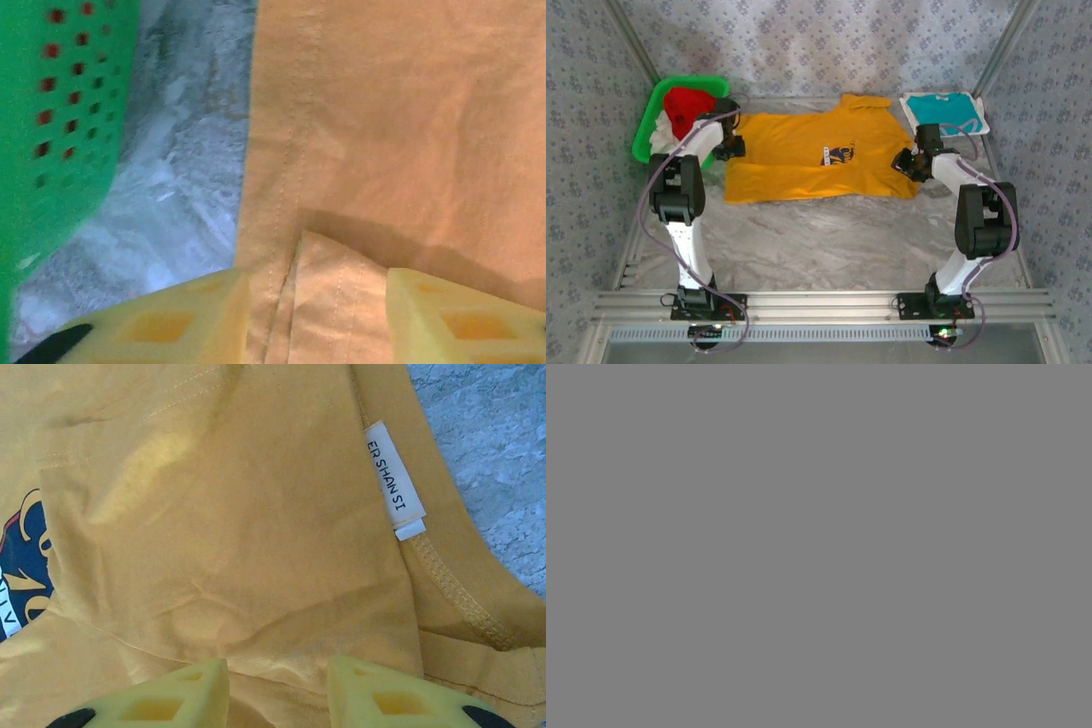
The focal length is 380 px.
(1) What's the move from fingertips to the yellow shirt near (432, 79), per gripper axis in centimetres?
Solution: right: 4.0, up: 3.6, forward: 6.0
